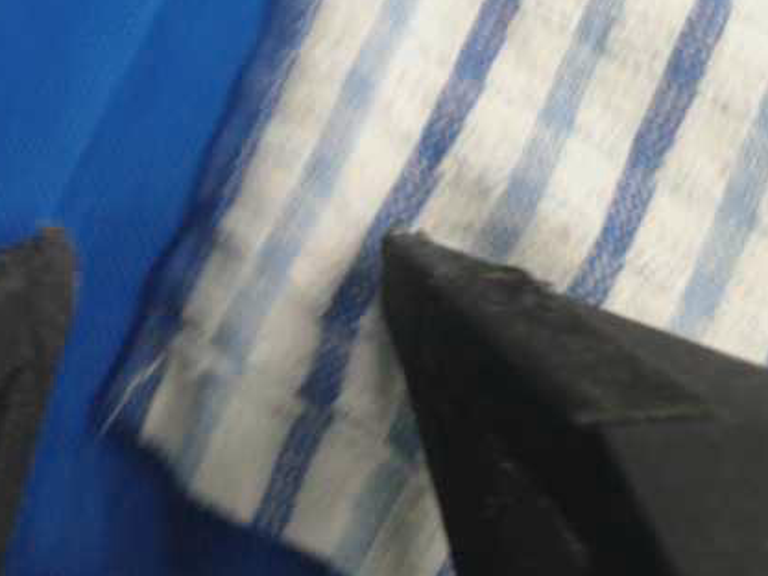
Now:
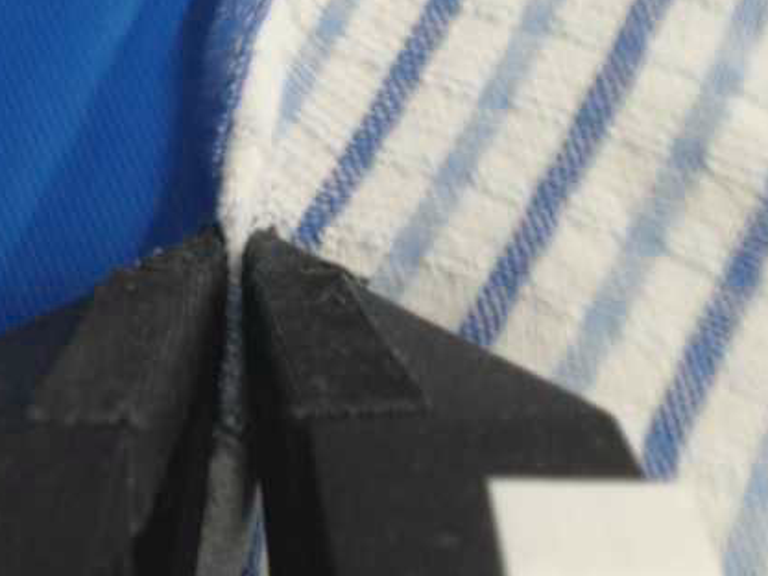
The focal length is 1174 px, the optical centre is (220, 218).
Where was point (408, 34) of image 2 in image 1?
[431, 126]
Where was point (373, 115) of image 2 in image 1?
[399, 197]
